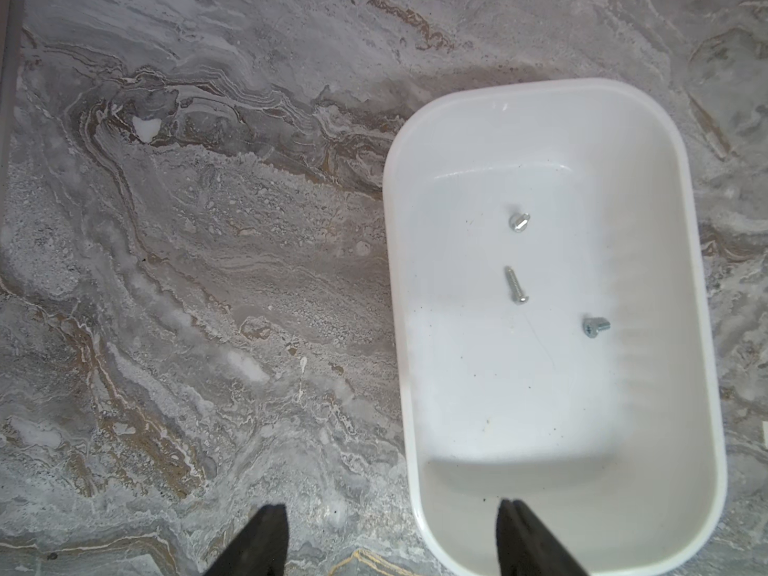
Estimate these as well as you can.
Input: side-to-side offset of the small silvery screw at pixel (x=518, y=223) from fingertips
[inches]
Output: 3.4 inches to the right.
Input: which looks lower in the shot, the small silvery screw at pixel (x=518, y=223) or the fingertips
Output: The fingertips.
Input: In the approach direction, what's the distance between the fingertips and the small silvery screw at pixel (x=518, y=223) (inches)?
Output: 7.1 inches.
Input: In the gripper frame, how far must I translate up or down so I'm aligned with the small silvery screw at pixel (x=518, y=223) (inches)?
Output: 1.2 inches up.
